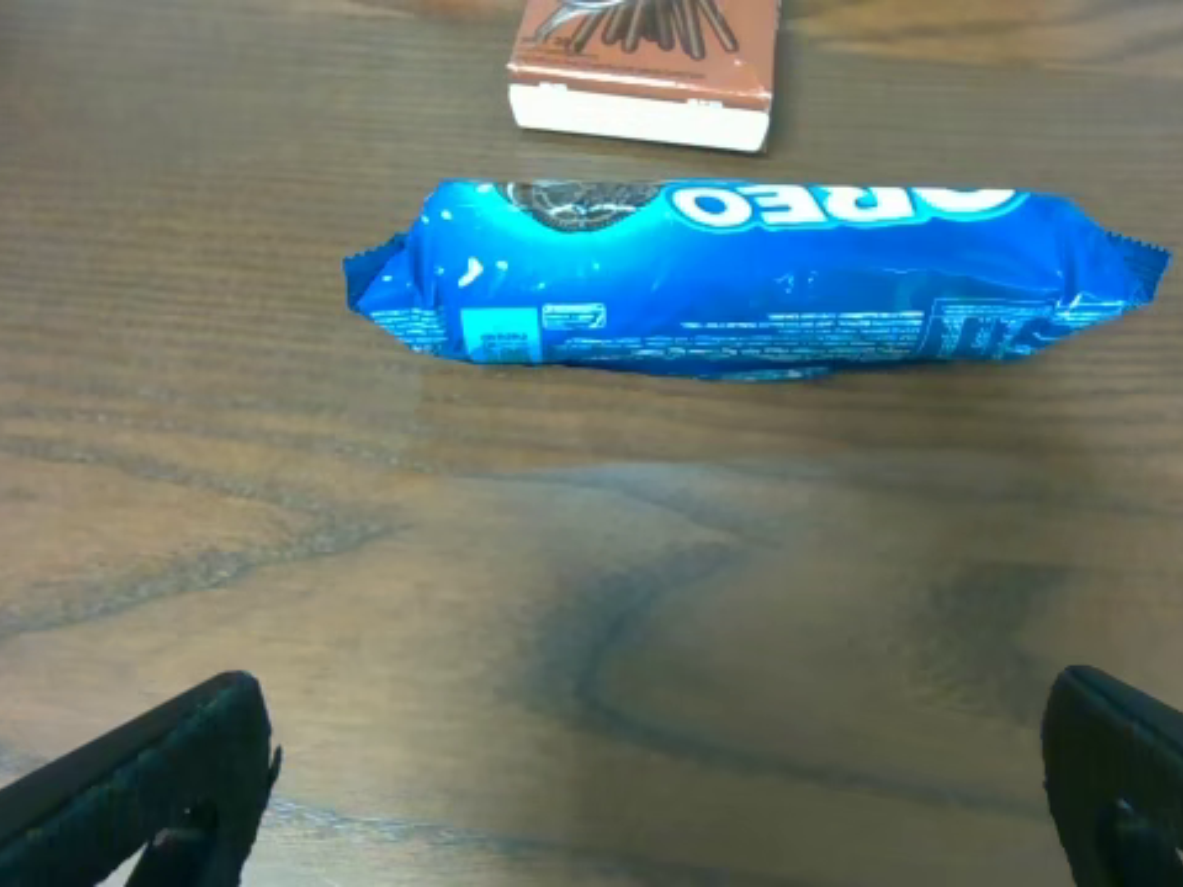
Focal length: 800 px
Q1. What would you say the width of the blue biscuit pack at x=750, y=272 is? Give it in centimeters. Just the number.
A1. 4.6

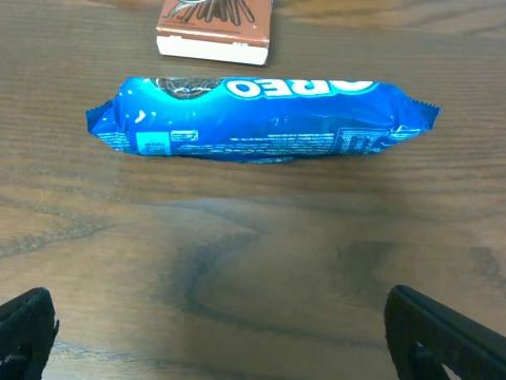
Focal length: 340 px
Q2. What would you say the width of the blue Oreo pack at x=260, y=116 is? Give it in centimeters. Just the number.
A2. 4.7

